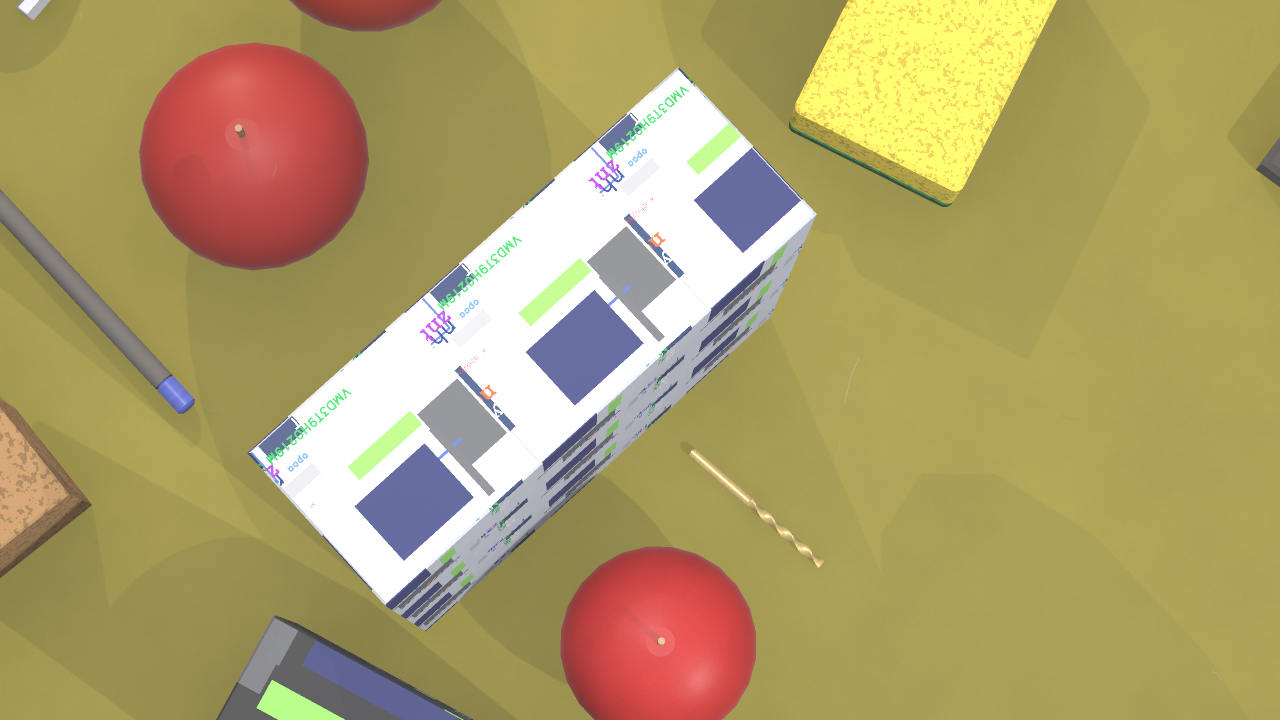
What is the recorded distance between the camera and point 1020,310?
103.9 centimetres

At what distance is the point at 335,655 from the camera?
36.94 inches

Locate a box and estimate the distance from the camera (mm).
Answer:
(542, 353), 822 mm

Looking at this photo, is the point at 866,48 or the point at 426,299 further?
the point at 866,48

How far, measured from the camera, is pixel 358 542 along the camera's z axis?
0.813m

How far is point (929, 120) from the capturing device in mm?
1013

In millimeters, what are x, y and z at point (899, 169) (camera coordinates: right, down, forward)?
(95, -70, 1019)

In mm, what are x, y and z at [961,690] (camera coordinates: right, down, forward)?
(118, 121, 1019)

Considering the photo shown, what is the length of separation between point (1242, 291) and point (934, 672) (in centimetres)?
18.4

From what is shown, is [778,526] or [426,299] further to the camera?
[778,526]

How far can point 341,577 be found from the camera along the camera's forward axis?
102.0 centimetres

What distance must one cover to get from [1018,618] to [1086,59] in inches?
8.38

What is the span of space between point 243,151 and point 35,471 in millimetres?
135

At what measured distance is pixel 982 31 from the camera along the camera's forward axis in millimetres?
1018

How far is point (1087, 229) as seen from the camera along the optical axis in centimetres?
104.3

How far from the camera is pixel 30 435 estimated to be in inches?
39.48

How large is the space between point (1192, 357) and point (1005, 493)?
0.286ft

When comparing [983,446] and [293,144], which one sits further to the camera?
[983,446]
